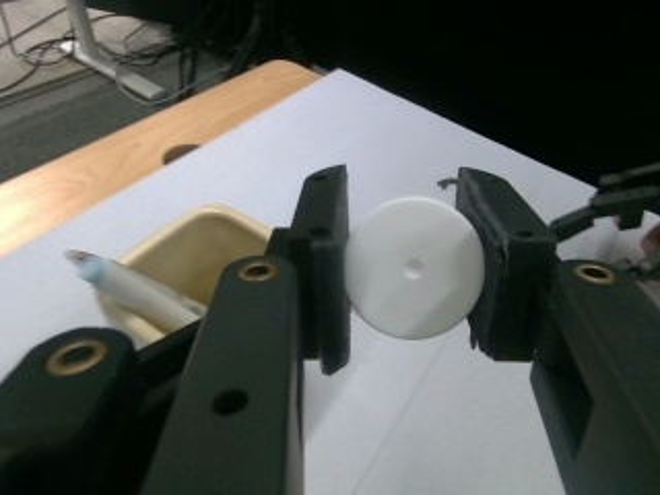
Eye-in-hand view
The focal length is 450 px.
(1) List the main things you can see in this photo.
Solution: Black gripper, round white object, cream container, white-and-blue item, table, cables
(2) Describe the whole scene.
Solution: A black gripper holds a round white object between its two jaws above a white surface with a wooden edge. To the left is a cream-colored container with a long white and light blue item sticking out of it. Cables lie on the floor in the background, and part of another dark mechanical device shows at the right.
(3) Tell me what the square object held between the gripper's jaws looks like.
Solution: The object between the jaws is round rather than square, and it is white with a small dimple-like mark in the middle.
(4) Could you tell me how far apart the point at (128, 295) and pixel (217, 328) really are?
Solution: Around 14cm
